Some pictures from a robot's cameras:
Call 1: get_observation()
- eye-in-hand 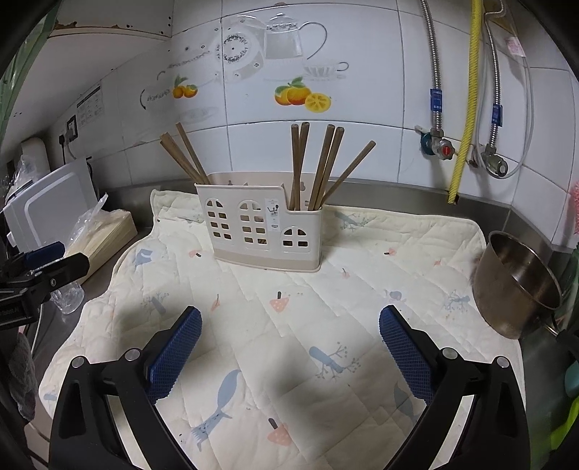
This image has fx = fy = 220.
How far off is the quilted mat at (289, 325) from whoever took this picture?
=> Looks like 0.268 m.
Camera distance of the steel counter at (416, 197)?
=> The camera is 0.362 m from the steel counter at (416, 197).
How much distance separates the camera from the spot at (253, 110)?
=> Roughly 0.356 m.
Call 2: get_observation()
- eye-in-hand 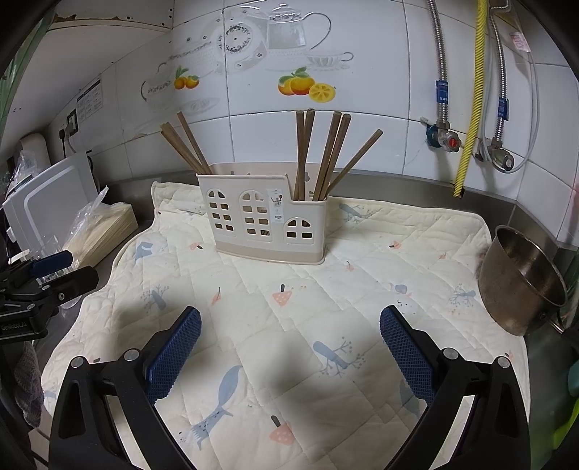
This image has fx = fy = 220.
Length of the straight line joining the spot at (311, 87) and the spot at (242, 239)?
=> Approximately 0.287 m.
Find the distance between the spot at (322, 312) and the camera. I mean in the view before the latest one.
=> 0.284 m or so.
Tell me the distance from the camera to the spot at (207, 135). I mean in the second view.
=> I'd estimate 0.394 m.
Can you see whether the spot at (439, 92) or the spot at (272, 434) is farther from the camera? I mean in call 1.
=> The more distant is the spot at (439, 92).
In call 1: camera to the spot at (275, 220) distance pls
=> 0.308 m or so.
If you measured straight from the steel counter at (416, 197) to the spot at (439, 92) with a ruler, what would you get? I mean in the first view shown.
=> 0.203 m or so.
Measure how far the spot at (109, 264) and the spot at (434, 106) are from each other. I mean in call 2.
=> ~0.722 m
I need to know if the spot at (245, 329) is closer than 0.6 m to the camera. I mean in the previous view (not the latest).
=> yes
